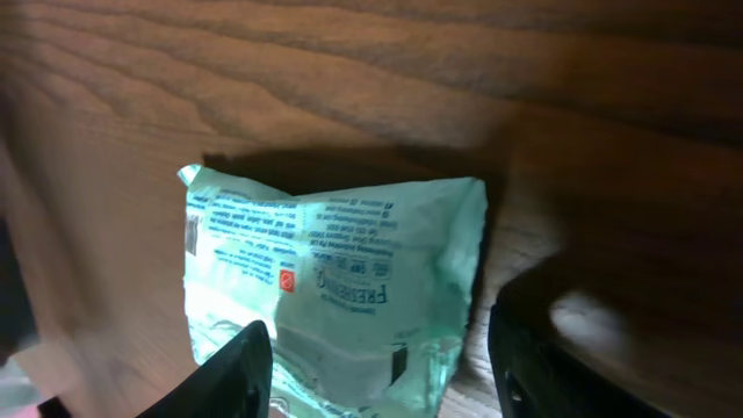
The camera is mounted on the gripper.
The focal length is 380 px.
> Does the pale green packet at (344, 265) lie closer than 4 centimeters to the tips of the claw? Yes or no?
Yes.
